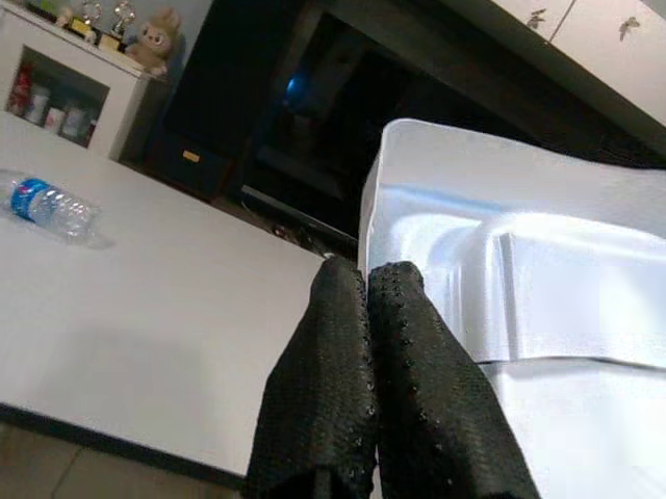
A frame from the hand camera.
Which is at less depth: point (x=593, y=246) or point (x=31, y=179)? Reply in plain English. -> Point (x=593, y=246), I think.
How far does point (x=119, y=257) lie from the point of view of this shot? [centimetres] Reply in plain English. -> Around 51.6 cm.
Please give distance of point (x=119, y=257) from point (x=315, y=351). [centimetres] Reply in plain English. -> My estimate is 52.3 cm.
